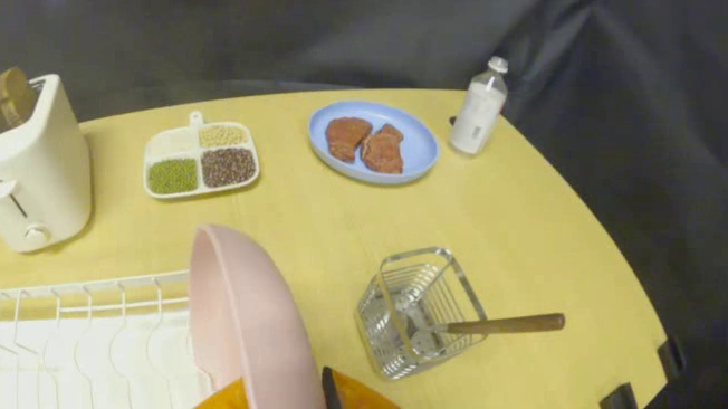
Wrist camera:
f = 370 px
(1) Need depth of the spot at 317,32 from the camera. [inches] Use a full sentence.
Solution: The spot at 317,32 appears at a camera distance of 27.9 inches.
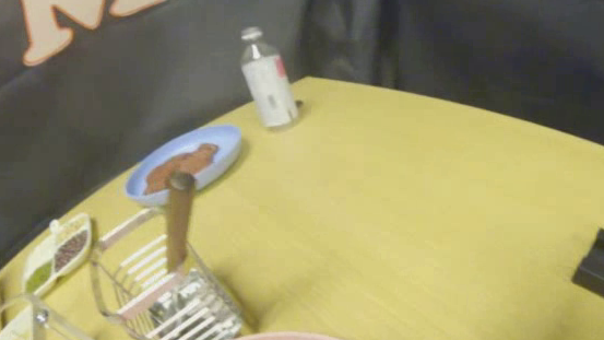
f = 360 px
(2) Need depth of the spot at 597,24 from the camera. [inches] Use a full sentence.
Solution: The spot at 597,24 appears at a camera distance of 22.6 inches.
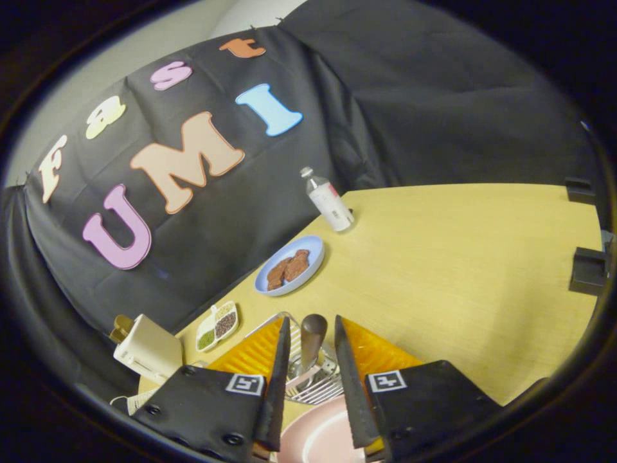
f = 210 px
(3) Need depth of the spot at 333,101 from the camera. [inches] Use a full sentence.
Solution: The spot at 333,101 appears at a camera distance of 31.2 inches.
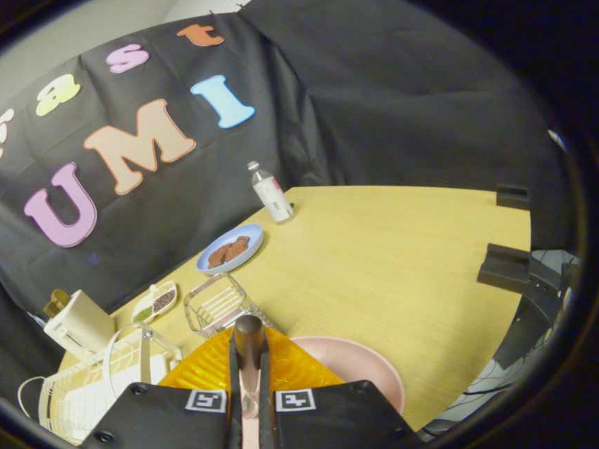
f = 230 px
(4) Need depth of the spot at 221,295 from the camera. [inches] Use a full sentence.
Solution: The spot at 221,295 appears at a camera distance of 11.7 inches.
